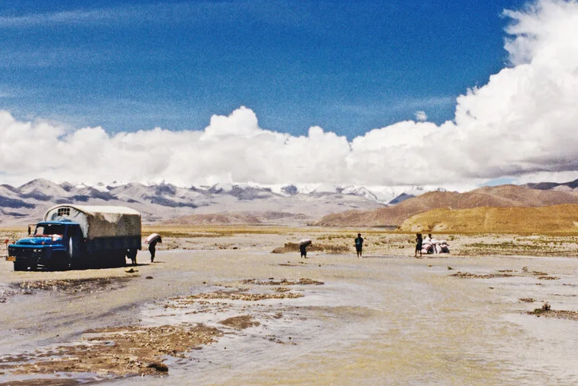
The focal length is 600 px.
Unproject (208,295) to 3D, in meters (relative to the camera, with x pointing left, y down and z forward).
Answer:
(3.57, 4.50, 26.46)

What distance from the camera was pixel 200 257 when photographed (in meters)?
56.5

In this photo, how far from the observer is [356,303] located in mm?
24551

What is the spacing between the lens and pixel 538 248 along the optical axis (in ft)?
238

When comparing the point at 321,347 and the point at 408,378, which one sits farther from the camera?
the point at 321,347

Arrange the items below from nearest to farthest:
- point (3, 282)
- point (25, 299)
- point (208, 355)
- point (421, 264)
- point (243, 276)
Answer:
1. point (208, 355)
2. point (25, 299)
3. point (3, 282)
4. point (243, 276)
5. point (421, 264)

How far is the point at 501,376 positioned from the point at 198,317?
1022cm

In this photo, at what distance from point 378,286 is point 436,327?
502 inches

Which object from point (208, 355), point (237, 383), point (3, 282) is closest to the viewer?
point (237, 383)

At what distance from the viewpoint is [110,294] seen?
26172 millimetres

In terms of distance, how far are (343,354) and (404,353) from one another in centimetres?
153

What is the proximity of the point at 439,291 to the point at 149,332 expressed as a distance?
16.8m

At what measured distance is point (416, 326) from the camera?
63.1 feet

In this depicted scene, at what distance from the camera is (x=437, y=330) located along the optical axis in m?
18.5

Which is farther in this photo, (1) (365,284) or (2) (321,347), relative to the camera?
(1) (365,284)

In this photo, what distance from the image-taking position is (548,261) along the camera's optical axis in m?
53.9

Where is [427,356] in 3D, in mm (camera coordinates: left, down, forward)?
(-3310, 3925, 14768)

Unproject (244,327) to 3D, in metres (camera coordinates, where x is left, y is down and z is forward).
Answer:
(1.35, 4.07, 18.21)

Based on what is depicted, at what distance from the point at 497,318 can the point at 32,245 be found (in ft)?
92.5

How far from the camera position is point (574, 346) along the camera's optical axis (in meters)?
16.3

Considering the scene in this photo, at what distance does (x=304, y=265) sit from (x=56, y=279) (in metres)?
20.0

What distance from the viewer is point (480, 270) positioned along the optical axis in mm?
43042
